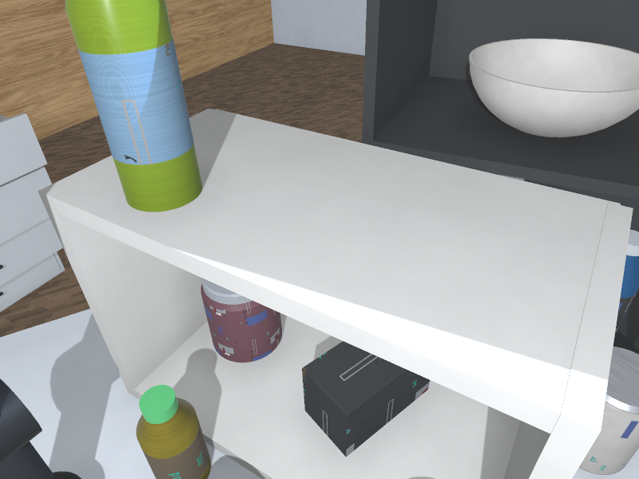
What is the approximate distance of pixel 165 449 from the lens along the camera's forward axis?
40.0 cm

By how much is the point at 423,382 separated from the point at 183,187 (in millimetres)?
325

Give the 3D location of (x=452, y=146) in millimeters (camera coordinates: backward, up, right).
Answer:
(-450, 90, 128)

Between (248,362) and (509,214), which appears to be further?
(248,362)

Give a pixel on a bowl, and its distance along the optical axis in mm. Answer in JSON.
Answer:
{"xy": [560, 73], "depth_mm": 523}

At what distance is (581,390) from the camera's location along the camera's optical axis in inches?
8.66

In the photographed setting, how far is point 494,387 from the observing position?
22.4cm

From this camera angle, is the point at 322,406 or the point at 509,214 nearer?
the point at 509,214

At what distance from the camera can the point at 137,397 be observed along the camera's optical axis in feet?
1.766

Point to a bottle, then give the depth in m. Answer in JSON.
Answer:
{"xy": [172, 436], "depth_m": 0.401}

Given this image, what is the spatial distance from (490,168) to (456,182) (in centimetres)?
7.1

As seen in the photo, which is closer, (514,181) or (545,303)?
(545,303)

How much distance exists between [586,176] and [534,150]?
0.057 meters

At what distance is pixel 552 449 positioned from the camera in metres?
0.225

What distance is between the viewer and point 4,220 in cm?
132.6

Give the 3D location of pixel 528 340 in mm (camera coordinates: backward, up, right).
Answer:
(-245, -53, 110)

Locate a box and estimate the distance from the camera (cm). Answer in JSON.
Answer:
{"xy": [356, 393], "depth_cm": 43.3}

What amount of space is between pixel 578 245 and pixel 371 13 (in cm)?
25.0

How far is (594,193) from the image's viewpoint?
2.012 ft

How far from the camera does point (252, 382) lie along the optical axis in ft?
1.749
